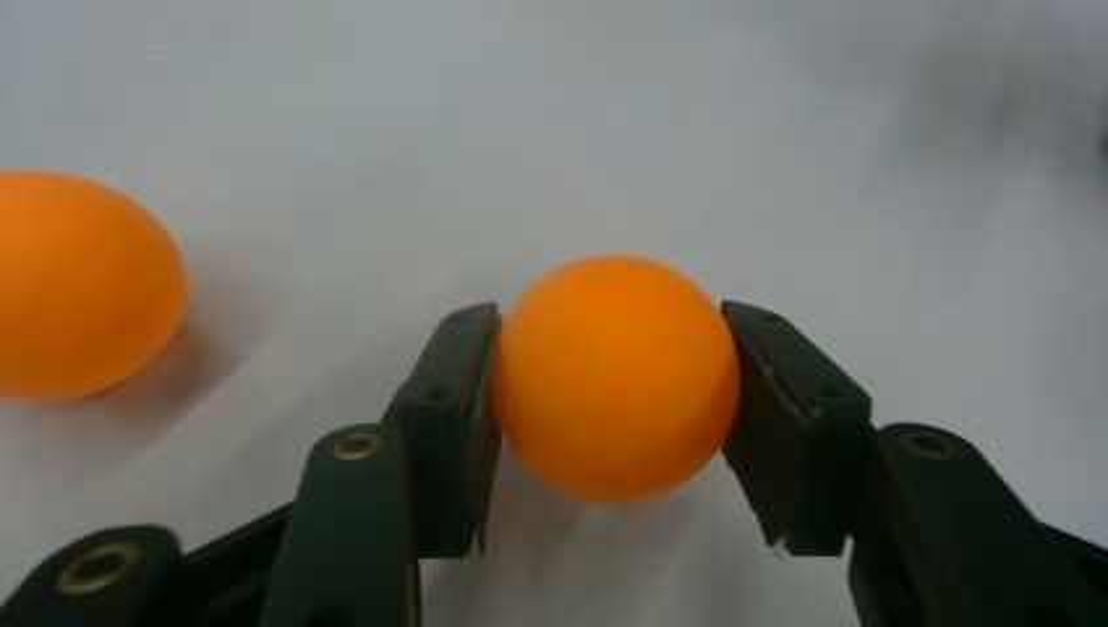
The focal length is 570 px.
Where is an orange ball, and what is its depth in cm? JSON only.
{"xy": [618, 359], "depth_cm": 7.5}
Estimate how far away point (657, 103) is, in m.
0.195
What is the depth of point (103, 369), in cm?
9.7
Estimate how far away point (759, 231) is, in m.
0.171
